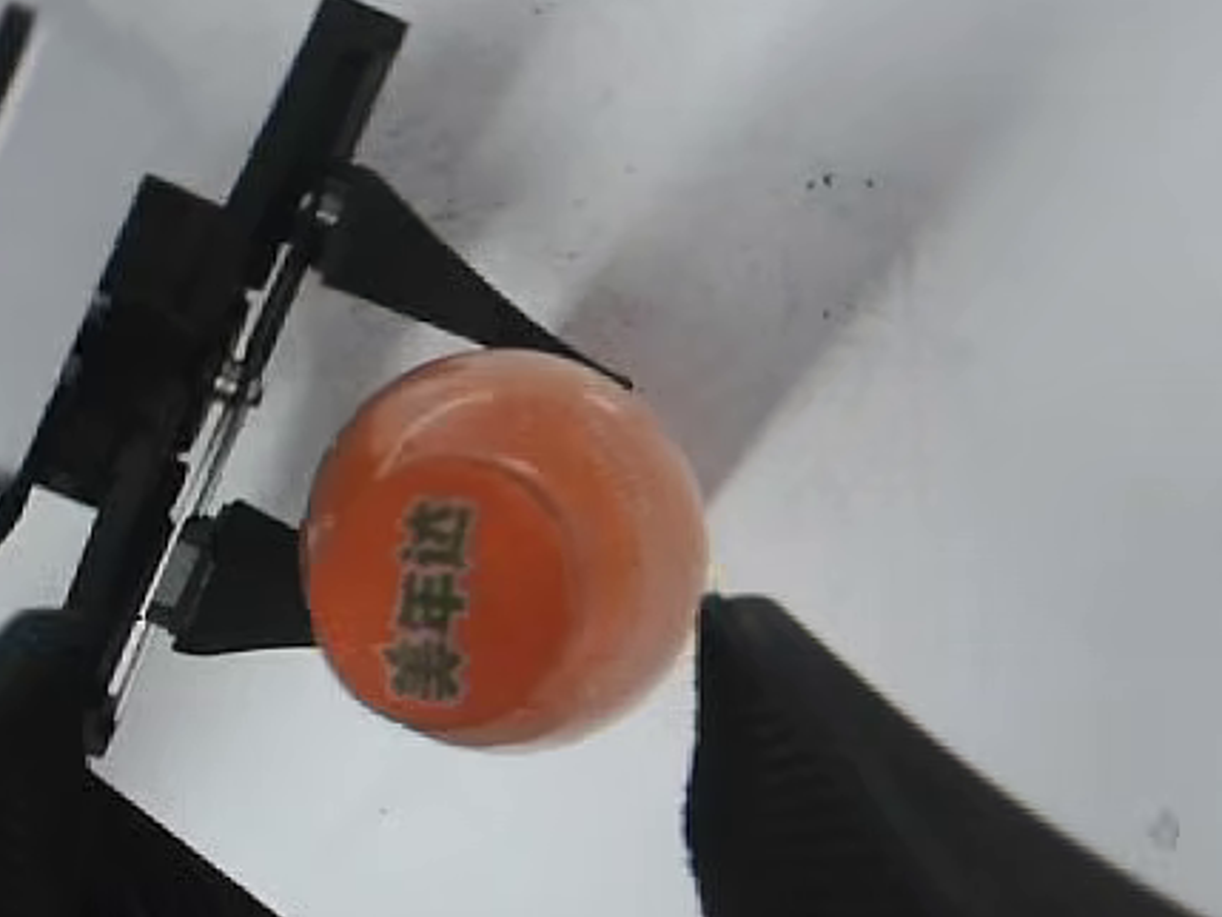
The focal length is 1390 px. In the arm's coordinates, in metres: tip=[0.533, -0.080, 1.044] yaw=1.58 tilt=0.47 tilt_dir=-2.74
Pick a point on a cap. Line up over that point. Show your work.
Cap: pixel (485, 556)
Spot straight below the gripper: (446, 649)
Gap right in the picture ≈ 0.004 m
Gap up in the picture ≈ 0.011 m
Picture right, in the arm's axes = (cos(yaw), sin(yaw)) = (cos(1.58), sin(1.58)) = (-0.009, 1.000)
Picture up, in the arm's axes = (-sin(yaw), cos(yaw)) = (-1.000, -0.009)
Move = gap right × picture right + gap up × picture up = 0.004 × (-0.009, 1.000) + 0.011 × (-1.000, -0.009) = (-0.011, 0.004) m
Target = tip + move = (0.533, -0.080) + (-0.011, 0.004) = (0.522, -0.076) m
Distance to move = √((-0.011)² + 0.004²) = 0.012 m
Lined up already (within 0.02 m)? 0.012 < 0.02, so yes
